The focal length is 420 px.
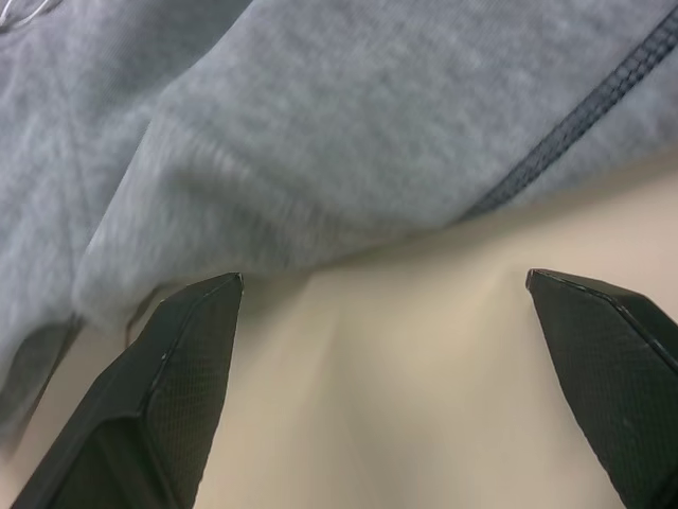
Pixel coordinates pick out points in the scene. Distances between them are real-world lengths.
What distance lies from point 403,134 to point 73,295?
0.089 metres

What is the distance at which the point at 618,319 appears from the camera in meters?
0.071

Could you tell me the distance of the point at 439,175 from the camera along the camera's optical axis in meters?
0.087

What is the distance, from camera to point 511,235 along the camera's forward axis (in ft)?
0.344

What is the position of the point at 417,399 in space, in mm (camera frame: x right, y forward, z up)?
(21, 113, -39)

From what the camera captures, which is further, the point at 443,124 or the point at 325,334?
the point at 325,334

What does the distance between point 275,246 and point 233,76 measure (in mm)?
39

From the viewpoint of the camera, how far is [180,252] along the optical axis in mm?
95

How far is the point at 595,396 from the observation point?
0.076 meters

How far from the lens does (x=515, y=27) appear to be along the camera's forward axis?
7.8 centimetres

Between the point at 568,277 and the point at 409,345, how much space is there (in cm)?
4.6

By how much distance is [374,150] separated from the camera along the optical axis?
86 mm

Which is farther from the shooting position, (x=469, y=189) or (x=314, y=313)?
(x=314, y=313)

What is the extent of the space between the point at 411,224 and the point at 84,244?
84mm

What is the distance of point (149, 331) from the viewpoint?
0.069 metres

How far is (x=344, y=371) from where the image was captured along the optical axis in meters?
0.125

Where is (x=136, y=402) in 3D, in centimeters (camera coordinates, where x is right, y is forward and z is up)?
(-2.8, 5.7, -2.0)

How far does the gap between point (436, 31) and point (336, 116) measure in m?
0.025

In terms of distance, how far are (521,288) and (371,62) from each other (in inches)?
2.55

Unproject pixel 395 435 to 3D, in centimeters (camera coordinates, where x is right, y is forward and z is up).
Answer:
(1.6, 11.4, -4.9)

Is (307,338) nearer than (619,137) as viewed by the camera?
No
